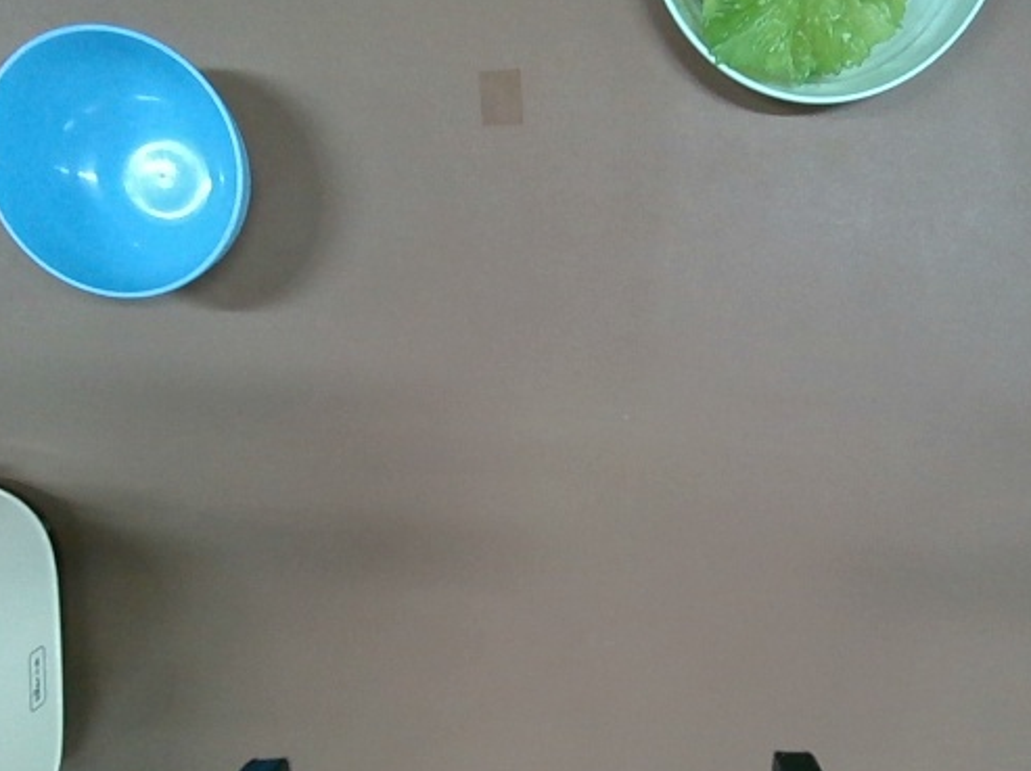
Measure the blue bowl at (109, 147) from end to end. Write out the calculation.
Actual size ≈ 13.3 cm
Edge pixels: (24, 249), (200, 73)
Size in pixels = √((200 − 24)² + (249 − 73)²) = 249 px
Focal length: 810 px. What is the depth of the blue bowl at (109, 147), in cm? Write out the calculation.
Distance = focal length × actual size ÷ size in pixels = 810 × 13.3 ÷ 249 = 43.3 cm
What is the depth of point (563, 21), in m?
0.456
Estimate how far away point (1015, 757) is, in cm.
57.1
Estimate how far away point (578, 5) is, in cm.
45.4
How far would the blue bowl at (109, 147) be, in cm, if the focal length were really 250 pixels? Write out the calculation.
Distance = focal length × actual size ÷ size in pixels = 250 × 13.3 ÷ 249 = 13.4 cm
